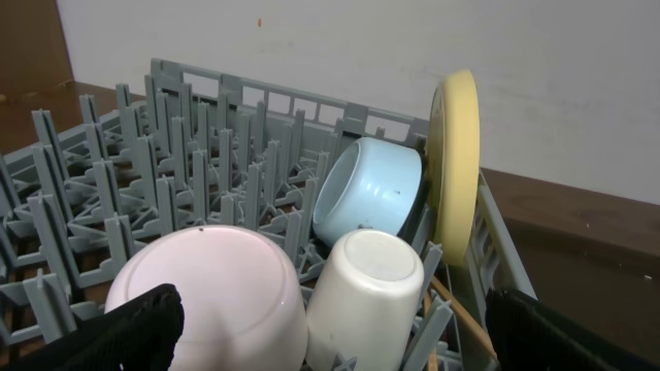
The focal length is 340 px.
[request] distance camera point (572, 277)
[reply] 381 millimeters
[request] Distance of point (37, 333) from the lens?
[reply] 220 millimeters
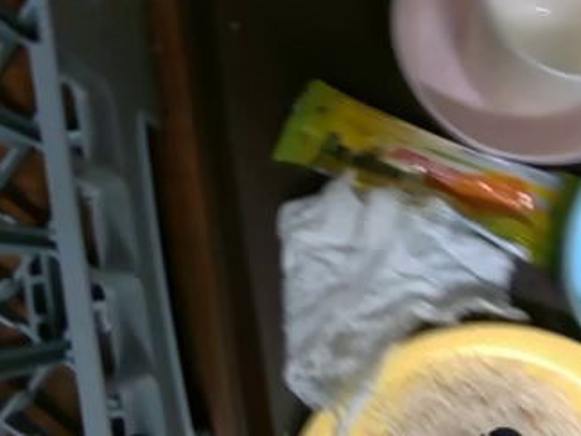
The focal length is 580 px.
[request] distance camera point (311, 160)
[reply] 276 millimeters
[request] Distance of point (138, 386) from the lens?
[reply] 217 millimeters
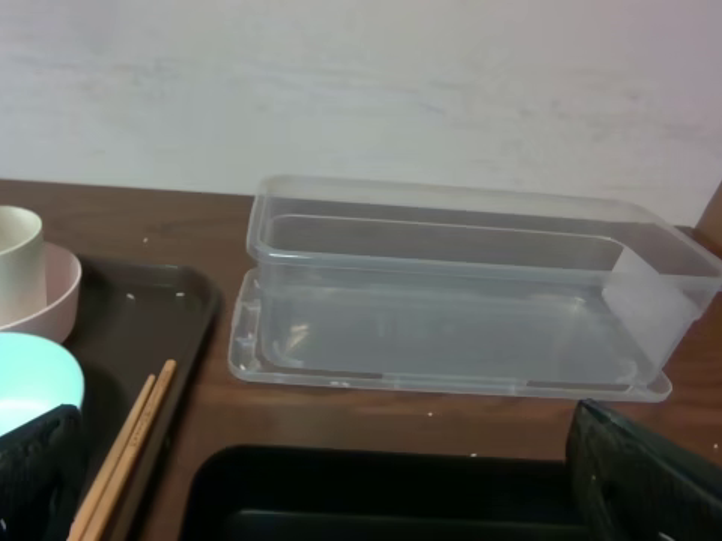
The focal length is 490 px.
[request] distance camera point (444, 319)
[reply] 336 millimeters
[request] Distance of point (38, 229) from the lens?
[reply] 292 millimeters
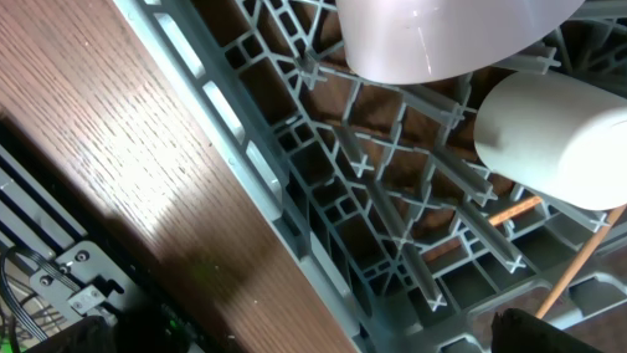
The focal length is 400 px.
[request] distance camera point (39, 139)
[reply] 291 millimeters
[request] Distance of point (564, 193) from the lens?
[reply] 221 millimeters
